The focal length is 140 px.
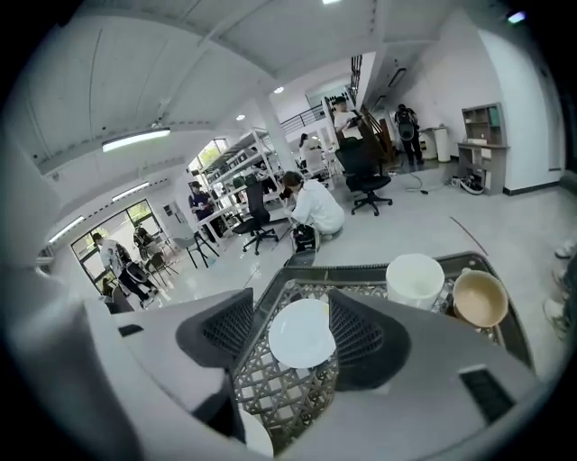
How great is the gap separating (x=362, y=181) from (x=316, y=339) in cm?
206.7

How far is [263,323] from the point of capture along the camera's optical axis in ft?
1.02

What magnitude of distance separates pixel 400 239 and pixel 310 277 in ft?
4.36

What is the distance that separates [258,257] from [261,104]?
2920 mm

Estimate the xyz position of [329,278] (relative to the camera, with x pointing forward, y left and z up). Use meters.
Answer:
(0.366, -0.107, -0.151)

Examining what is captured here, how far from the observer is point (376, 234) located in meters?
1.43

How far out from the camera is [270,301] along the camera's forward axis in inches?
14.63

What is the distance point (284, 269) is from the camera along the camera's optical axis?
18.44 inches

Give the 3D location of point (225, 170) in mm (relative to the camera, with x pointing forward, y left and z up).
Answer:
(2817, 1504, 1258)

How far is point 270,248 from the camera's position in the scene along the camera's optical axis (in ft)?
6.92

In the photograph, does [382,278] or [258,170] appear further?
[258,170]

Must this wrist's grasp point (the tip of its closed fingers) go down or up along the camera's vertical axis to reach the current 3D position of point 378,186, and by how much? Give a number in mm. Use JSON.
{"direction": "up", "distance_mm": 569}

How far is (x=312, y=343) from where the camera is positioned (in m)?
0.21

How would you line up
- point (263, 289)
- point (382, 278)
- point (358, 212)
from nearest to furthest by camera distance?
point (382, 278) → point (263, 289) → point (358, 212)

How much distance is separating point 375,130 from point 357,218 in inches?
182.81

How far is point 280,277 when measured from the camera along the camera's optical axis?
0.44 metres

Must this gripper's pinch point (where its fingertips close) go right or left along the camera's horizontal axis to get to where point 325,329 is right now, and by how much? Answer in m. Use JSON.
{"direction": "right", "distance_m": 0.073}

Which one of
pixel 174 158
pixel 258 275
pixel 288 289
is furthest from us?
pixel 174 158

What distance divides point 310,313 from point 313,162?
3.00 metres

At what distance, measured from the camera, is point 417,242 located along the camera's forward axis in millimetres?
1048

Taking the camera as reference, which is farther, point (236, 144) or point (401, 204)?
point (236, 144)

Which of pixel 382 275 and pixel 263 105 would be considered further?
pixel 263 105

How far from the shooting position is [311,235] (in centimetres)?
162.1

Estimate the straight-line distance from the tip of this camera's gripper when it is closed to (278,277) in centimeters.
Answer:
36.6

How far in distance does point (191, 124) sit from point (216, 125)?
0.65 meters

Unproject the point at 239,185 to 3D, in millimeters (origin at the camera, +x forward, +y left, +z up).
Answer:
(2836, 1156, 898)

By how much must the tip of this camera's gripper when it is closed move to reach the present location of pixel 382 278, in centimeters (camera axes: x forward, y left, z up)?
(18.3, -23.2, -7.9)
